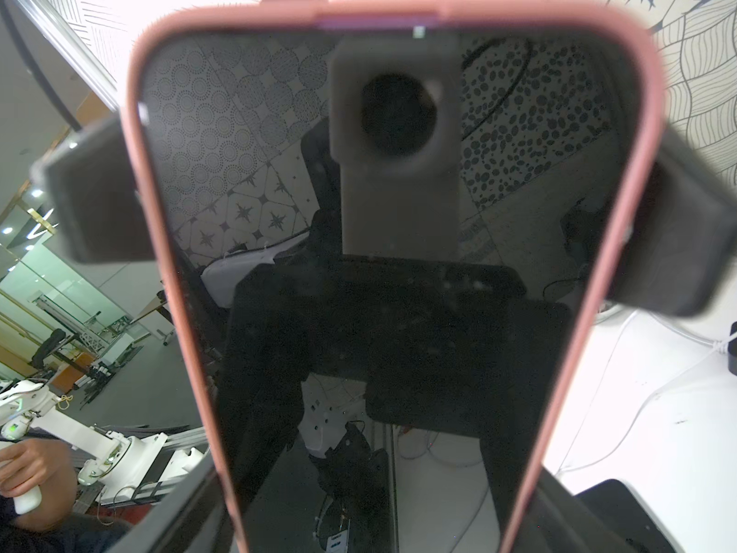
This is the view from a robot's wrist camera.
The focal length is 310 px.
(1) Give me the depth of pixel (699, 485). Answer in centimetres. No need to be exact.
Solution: 31
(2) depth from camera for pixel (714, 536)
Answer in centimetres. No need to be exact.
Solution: 28
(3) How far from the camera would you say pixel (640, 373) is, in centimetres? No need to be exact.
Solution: 39
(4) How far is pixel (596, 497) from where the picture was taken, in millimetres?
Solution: 333
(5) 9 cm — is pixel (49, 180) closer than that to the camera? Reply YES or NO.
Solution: YES.
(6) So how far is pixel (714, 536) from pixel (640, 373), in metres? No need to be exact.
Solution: 0.16
